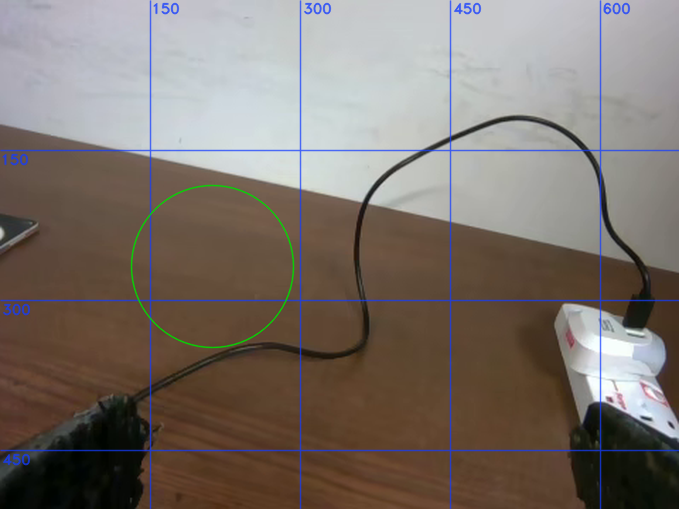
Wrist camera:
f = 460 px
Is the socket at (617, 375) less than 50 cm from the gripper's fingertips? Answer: yep
